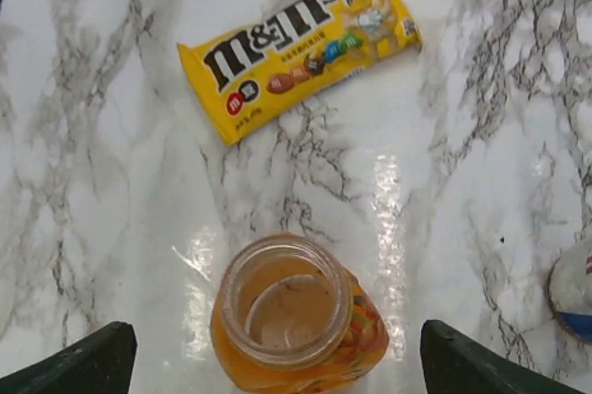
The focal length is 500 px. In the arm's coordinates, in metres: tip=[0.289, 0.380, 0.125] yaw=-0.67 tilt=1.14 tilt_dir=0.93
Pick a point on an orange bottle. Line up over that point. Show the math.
Orange bottle: pixel (296, 328)
Going straight down, the gripper lands at: (275, 334)
Error right in the image ≈ 0.006 m
Error up in the image ≈ 0.001 m
Image right, in the arm's axes = (cos(yaw), sin(yaw)) = (cos(-0.67), sin(-0.67)) = (0.784, -0.621)
Image up, in the arm's axes = (-sin(yaw), cos(yaw)) = (0.621, 0.784)
Move = error right · image right + error up · image up = 0.006 · (0.784, -0.621) + 0.001 · (0.621, 0.784) = (0.005, -0.003) m
New position = tip + move = (0.289, 0.380) + (0.005, -0.003) = (0.294, 0.377) m
Length of the move = √(0.005² + (-0.003)²) = 0.006 m
Lined up to begin with (within 0.02 m)? 0.006 < 0.02, so yes
